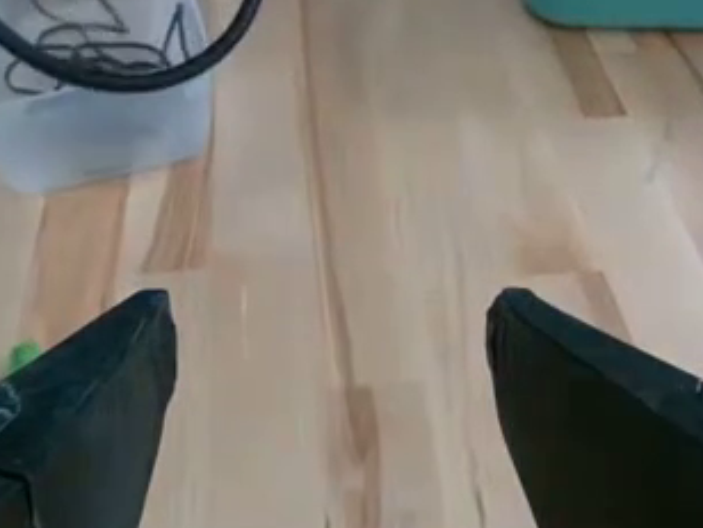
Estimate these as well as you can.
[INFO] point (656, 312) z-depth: 32.9 cm
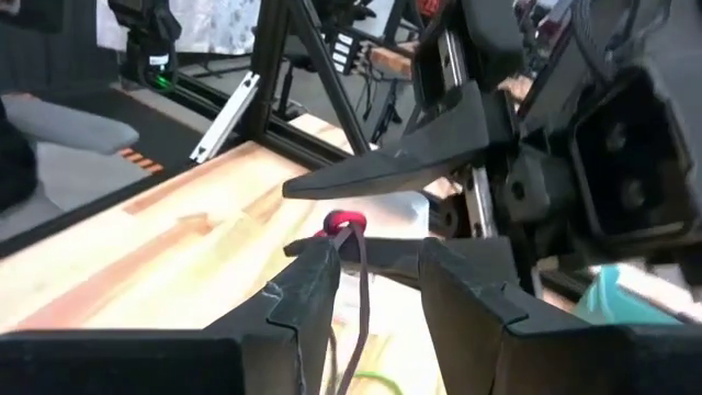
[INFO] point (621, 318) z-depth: 42.6 cm
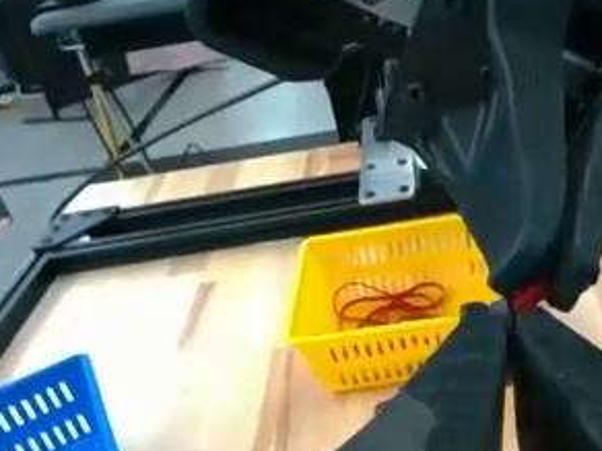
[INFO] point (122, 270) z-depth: 63.3 cm
